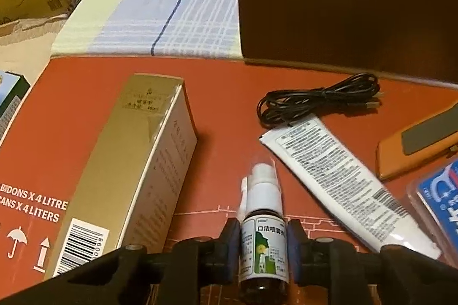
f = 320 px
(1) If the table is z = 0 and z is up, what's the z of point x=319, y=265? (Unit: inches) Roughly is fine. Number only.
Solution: 3
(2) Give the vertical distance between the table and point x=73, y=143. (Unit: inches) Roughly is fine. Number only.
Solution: 0
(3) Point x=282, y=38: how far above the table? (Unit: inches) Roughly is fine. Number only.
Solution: 1
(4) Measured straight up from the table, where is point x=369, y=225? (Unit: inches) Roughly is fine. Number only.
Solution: 1
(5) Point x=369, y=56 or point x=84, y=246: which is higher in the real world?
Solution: point x=84, y=246
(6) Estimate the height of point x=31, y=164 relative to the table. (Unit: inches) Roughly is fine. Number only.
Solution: 0
